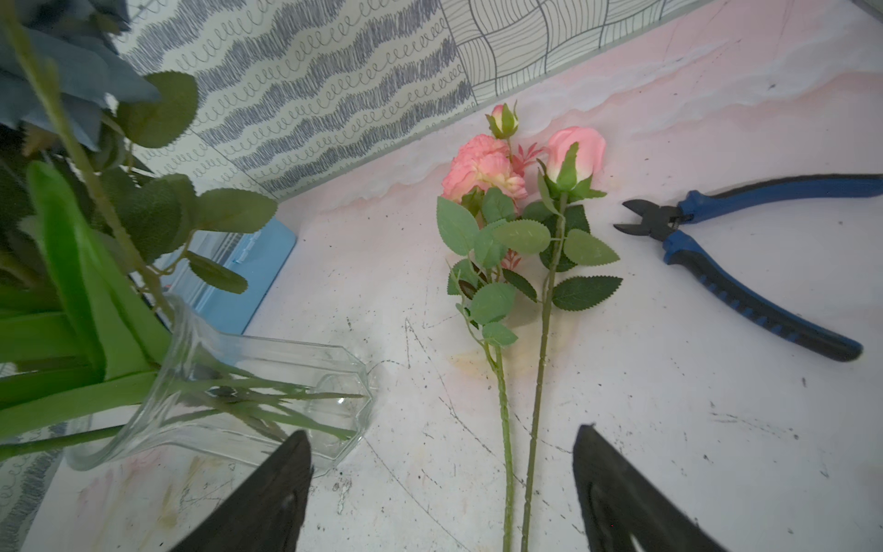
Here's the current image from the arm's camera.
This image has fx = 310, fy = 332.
So, the vase at x=237, y=389 or the bloom at x=479, y=165, which would you say is farther from the gripper's fingertips?
1) the bloom
2) the vase
1) the bloom
To avoid a collision with the deeper pink rose at x=577, y=135, should the gripper sidestep left or right?
1) left
2) right
1) left
Up or down in the image: which way must the vase at x=237, y=389 move to reach the deeper pink rose at x=577, y=135?
1) up
2) down
1) up
